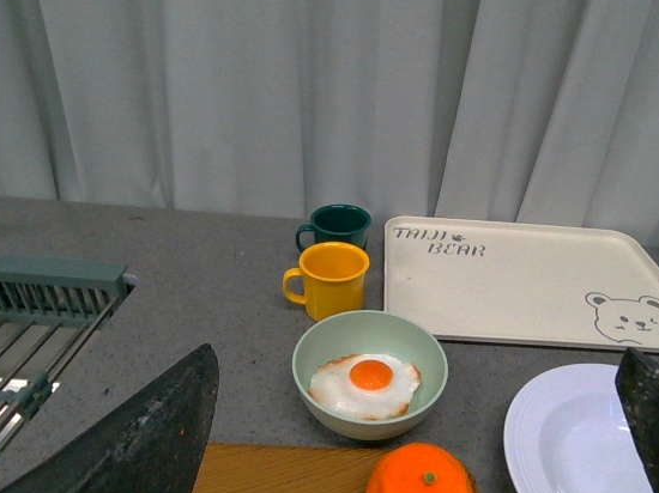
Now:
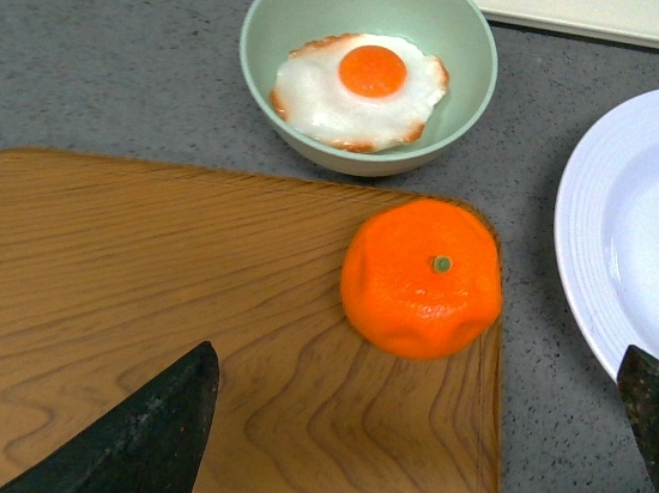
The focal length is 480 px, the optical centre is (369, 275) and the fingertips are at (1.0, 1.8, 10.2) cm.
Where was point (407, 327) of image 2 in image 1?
out of view
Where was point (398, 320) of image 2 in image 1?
out of view
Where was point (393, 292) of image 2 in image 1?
out of view
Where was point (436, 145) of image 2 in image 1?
[416, 411]
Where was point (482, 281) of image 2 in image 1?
[458, 488]
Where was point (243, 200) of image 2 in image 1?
[291, 463]
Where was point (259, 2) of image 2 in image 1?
[302, 340]
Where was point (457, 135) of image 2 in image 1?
[428, 405]
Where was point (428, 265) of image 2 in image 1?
[421, 480]
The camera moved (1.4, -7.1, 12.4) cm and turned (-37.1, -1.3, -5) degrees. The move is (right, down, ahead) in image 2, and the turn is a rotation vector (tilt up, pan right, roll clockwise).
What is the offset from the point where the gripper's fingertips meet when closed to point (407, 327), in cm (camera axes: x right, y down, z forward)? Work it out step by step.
Same point in image 1: out of view, so can't triangulate
Depth by eye ≈ 19.5 cm
Right of the camera = (x − centre x) × depth ÷ focal length = (407 − 369) × 19.5 ÷ 480 = 1.5 cm
Down from the camera = (y − centre y) × depth ÷ focal length = (327 − 275) × 19.5 ÷ 480 = 2.1 cm
Offset = (right, down, depth) − fingertips = (1.5, 2.1, 19.5) − (1.0, 1.8, 10.2) = (0.5, 0.3, 9.3) cm
Between the fingers? no
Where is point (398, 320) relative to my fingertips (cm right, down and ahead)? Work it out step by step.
Same point in image 1: out of view, so can't triangulate
Depth by eye ≈ 19.4 cm
Right of the camera = (x − centre x) × depth ÷ focal length = (398 − 369) × 19.4 ÷ 480 = 1.2 cm
Down from the camera = (y − centre y) × depth ÷ focal length = (320 − 275) × 19.4 ÷ 480 = 1.8 cm
Offset = (right, down, depth) − fingertips = (1.2, 1.8, 19.4) − (1.0, 1.8, 10.2) = (0.2, 0.0, 9.2) cm
Between the fingers? no
